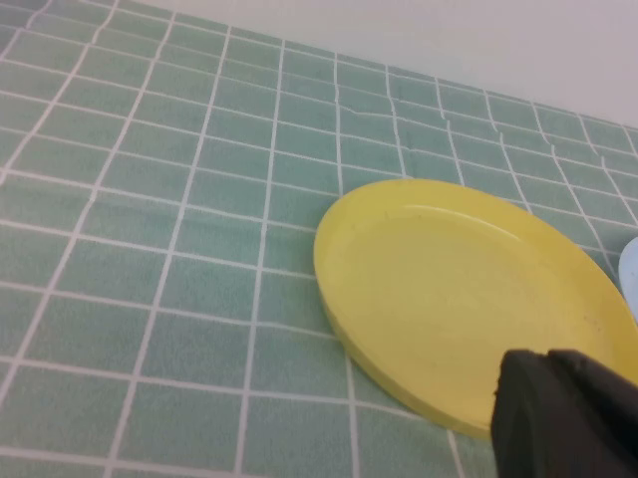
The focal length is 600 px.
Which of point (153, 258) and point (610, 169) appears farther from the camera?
point (610, 169)

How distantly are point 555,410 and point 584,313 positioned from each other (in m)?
0.30

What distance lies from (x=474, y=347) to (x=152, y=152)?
0.23 m

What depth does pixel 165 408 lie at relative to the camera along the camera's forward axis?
253 millimetres

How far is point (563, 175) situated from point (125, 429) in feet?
1.26

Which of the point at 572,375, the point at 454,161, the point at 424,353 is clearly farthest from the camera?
the point at 454,161

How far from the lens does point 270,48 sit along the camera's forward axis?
1.746 ft

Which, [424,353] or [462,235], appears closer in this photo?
[424,353]

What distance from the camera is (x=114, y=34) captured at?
0.49 m

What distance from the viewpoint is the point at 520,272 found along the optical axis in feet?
1.24

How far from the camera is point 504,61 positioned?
1.800 feet

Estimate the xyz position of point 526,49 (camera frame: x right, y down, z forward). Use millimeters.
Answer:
(190, -176, 540)

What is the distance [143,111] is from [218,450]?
0.26 meters

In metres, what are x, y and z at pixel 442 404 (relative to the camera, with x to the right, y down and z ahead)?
(0.061, 0.074, 0.285)

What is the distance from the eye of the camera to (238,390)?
266 mm

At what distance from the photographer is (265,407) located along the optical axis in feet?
0.86

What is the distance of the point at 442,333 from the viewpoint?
0.32 meters

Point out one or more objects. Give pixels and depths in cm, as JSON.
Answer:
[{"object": "yellow plate", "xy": [469, 289], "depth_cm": 35.6}, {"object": "light blue plate", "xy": [630, 274], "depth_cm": 38.5}]
